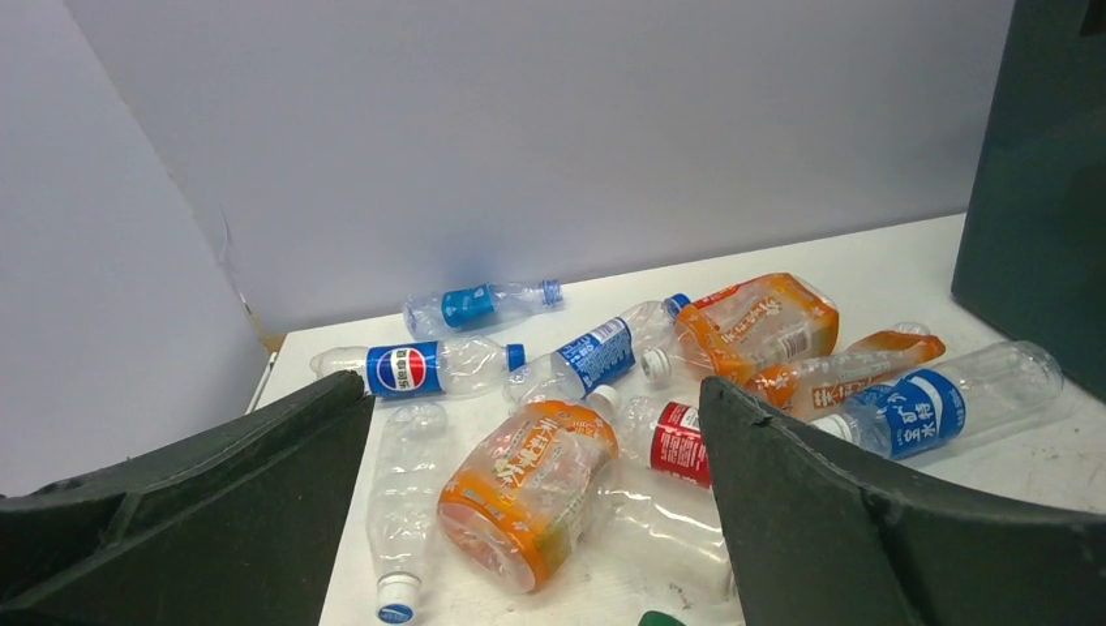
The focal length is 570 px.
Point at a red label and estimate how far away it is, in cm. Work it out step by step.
Position in the image: (677, 457)
Opposite edges: (680, 404), (680, 476)
Apparent span = 476 − 404 = 72 px
Actual span ≈ 5.9 cm
Depth = focal length × actual span ÷ apparent span = 570 × 5.9 ÷ 72 = 46.7 cm
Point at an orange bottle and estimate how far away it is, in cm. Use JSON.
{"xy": [807, 385], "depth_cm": 49.6}
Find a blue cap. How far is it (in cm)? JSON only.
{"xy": [517, 351], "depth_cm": 61.8}
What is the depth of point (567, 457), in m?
0.455
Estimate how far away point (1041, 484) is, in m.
0.441
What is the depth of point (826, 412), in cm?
50.4
